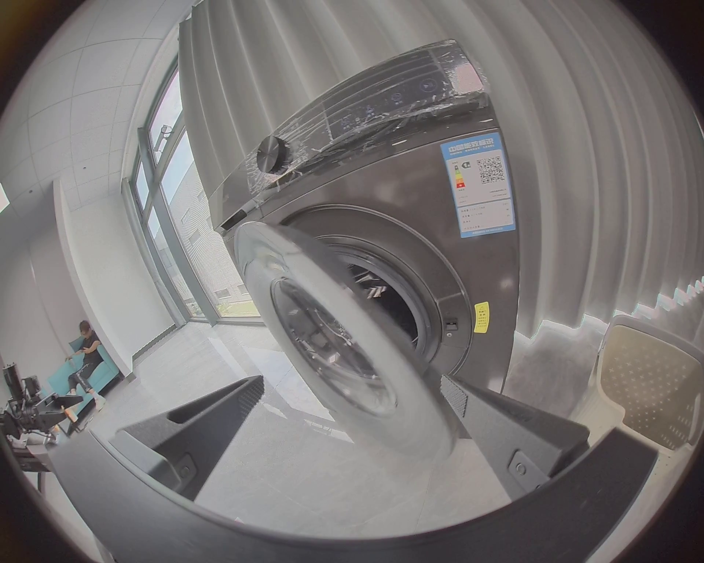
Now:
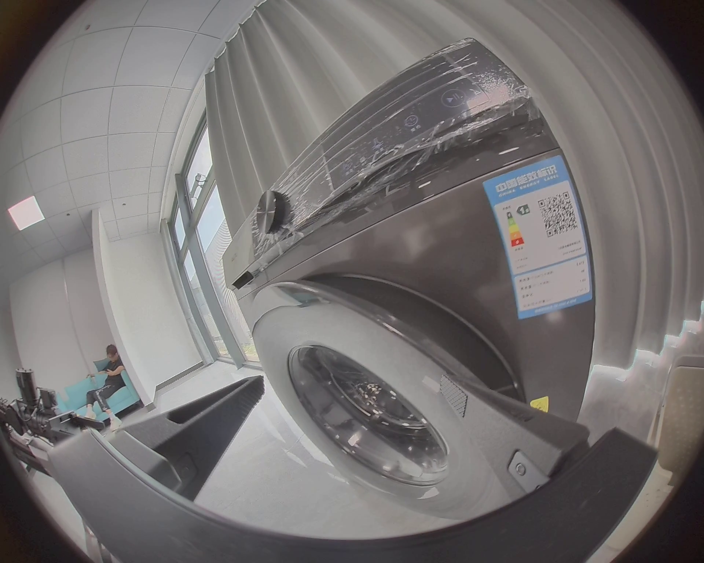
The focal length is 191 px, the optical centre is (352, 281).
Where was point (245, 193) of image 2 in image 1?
[219, 143]
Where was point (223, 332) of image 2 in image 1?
[194, 291]
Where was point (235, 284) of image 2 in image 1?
[225, 225]
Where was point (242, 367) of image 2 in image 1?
[216, 324]
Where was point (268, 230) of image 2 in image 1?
[269, 170]
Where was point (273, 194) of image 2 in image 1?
[275, 139]
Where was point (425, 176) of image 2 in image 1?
[402, 136]
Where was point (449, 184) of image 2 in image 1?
[417, 144]
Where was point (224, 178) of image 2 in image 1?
[197, 128]
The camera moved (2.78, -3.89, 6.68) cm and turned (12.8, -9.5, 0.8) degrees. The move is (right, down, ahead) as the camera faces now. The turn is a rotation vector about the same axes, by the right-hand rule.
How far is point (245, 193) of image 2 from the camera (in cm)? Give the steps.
Same point in image 1: (219, 143)
Lens distortion: too large to triangulate
Depth ≈ 88.2 cm
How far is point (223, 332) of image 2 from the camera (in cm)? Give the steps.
Same point in image 1: (194, 291)
Lens distortion: too large to triangulate
Depth ≈ 212.3 cm
